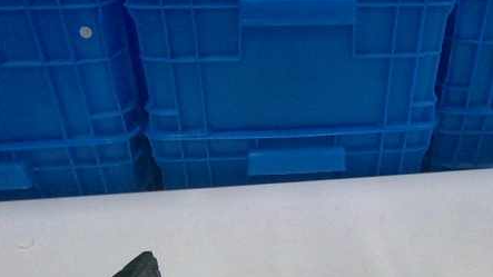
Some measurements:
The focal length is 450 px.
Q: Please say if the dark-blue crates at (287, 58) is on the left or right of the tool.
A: left
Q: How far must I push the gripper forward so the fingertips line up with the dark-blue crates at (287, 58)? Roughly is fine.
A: around 14 in
